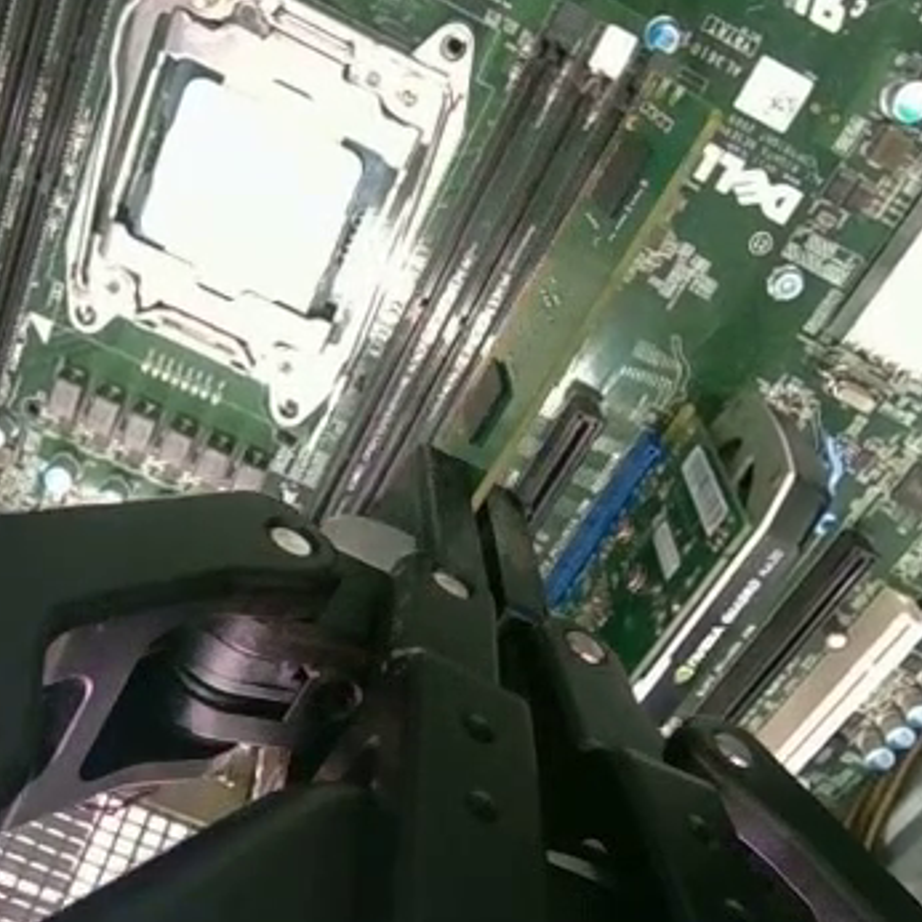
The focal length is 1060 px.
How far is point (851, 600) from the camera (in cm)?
28.7
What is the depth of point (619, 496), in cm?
26.7
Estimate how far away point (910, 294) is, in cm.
23.3
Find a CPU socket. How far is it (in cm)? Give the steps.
Pixel: (273, 150)
Opposite edges: (212, 355), (310, 6)
Span in the image = √((310 - 212)² + (355 - 6)²) = 362 px
Physical span ≈ 8.2 cm
Distance = focal length × physical span / span in the image = 1060 × 8.2 / 362 = 24.0 cm
